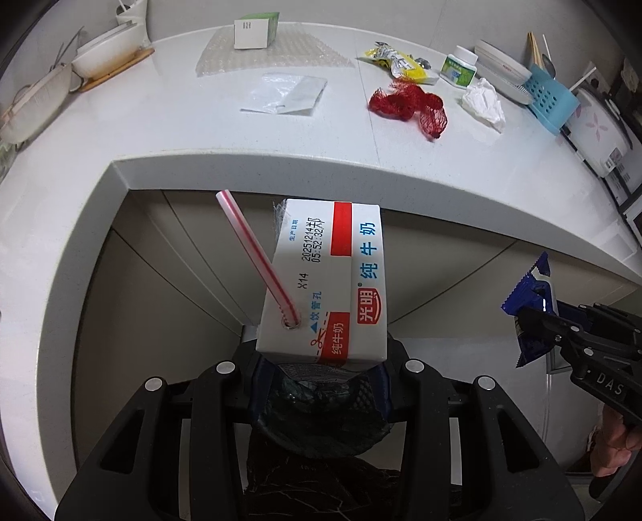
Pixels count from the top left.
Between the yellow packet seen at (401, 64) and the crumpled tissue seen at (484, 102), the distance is 11 centimetres.
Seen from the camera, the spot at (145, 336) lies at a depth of 24 centimetres.
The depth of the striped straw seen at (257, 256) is 7 centimetres.
